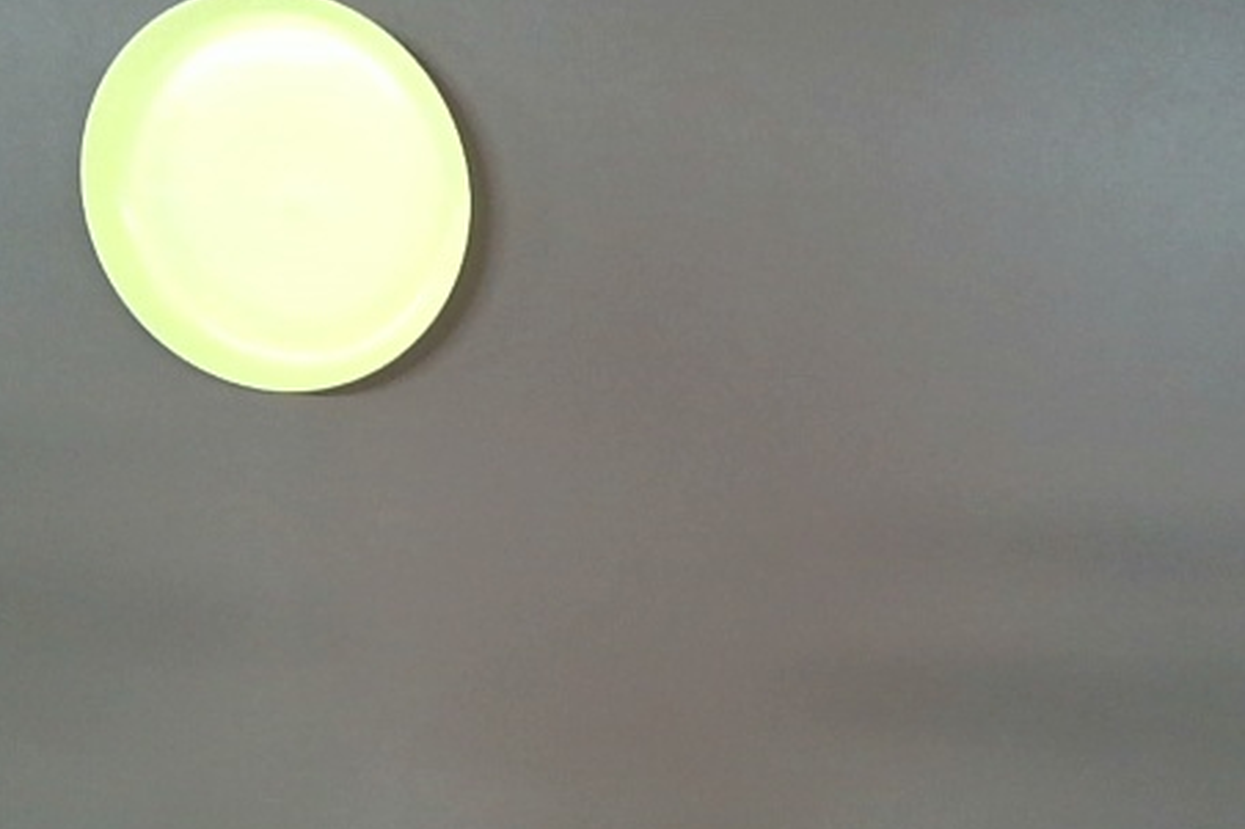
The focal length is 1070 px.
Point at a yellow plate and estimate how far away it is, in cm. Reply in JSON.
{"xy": [271, 155], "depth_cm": 50.8}
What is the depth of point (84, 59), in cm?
50.0
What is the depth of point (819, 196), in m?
0.51
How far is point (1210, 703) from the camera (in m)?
0.58
